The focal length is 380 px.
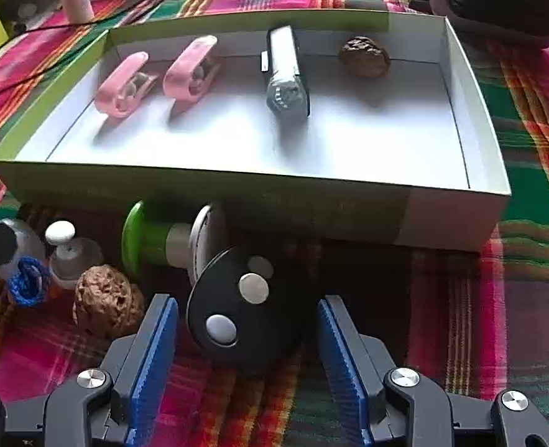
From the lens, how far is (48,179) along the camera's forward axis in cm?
15.9

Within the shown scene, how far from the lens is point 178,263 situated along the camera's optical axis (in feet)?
0.441

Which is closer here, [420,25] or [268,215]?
[268,215]

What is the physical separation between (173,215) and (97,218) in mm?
58

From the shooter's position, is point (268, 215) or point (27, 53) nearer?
point (268, 215)

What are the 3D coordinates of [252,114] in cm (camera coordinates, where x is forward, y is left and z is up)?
(20.7, 1.2, 6.1)

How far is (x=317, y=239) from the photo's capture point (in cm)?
15.4

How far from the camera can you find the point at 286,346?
0.123 metres

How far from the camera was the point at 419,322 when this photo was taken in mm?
129

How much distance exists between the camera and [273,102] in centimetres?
19.4

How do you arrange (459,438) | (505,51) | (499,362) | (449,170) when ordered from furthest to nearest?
(505,51) → (449,170) → (499,362) → (459,438)

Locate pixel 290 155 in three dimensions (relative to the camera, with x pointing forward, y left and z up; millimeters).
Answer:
(184, -8, 33)

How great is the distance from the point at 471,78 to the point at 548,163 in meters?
0.065

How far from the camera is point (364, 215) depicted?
13.5 centimetres

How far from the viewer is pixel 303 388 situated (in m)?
0.121

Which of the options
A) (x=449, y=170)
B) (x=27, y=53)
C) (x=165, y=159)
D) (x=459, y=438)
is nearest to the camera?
(x=459, y=438)

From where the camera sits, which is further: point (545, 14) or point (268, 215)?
point (545, 14)

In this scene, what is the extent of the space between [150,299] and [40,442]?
0.089 m

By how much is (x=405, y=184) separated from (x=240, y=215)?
0.211 ft

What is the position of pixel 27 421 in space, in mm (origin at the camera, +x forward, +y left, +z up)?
(62, 52, -44)

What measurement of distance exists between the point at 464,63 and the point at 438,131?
0.039 m

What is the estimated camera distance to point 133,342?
0.091 meters

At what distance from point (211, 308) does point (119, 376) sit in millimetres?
44
